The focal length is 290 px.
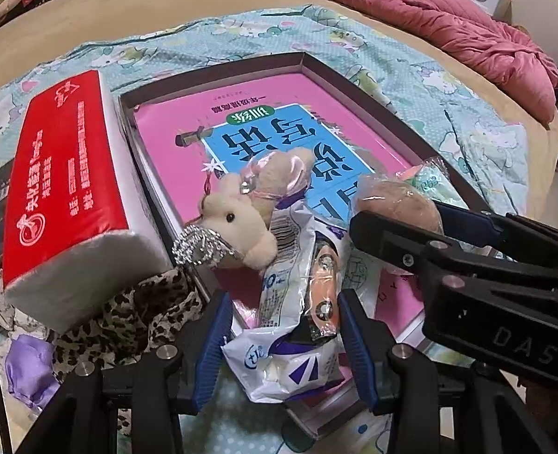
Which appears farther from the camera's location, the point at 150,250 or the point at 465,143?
the point at 465,143

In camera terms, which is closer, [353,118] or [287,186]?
[287,186]

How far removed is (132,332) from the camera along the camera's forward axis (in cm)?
11.9

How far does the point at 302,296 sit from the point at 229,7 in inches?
25.31

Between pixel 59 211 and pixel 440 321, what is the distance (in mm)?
145

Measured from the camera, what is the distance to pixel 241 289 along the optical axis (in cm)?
16.8

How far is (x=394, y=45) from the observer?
16.73 inches

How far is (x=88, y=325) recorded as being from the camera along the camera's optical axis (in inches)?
4.54

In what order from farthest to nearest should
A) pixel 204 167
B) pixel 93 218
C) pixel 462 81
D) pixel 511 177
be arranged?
pixel 462 81
pixel 511 177
pixel 204 167
pixel 93 218

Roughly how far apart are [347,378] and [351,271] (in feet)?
0.21

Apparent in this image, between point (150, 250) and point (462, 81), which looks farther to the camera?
point (462, 81)

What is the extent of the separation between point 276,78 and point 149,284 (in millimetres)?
279

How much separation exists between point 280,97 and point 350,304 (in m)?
0.25

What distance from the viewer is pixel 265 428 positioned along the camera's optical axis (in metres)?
0.13

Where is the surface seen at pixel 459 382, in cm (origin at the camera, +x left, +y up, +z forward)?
(-5.2, -4.5, 6.2)

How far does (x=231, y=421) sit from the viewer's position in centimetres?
13.2

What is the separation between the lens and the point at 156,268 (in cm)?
12.3

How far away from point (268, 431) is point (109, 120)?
0.659 ft

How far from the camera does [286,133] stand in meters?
0.25

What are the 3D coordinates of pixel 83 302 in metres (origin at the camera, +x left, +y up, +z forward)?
(0.091, -0.035, 0.106)

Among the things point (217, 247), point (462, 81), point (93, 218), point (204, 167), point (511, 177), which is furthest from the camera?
point (462, 81)

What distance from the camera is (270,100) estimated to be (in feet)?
0.92

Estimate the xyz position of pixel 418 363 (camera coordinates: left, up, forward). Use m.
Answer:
(-0.039, -0.039, 0.067)
